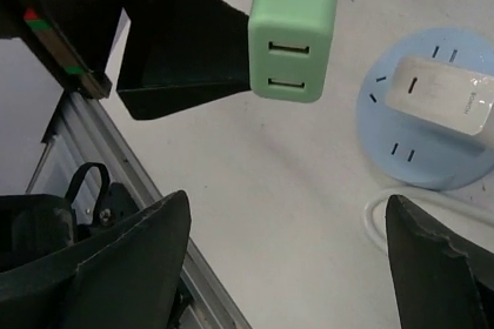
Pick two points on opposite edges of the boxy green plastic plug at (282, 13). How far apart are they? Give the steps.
Physical size ≈ 2.5 cm
Edges: (251, 9), (334, 20)
Size in the image = √((334 − 251)² + (20 − 9)²) = 84 px
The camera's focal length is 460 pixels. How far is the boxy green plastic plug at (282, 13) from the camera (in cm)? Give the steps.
Distance from the camera = focal length × physical size / size in the image = 460 × 2.5 / 84 = 13.7 cm
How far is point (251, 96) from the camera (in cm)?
43.4
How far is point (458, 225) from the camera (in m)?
0.287
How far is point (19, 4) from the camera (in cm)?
14.5
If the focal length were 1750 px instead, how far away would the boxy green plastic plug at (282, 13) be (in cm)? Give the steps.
Distance from the camera = focal length × physical size / size in the image = 1750 × 2.5 / 84 = 52.1 cm
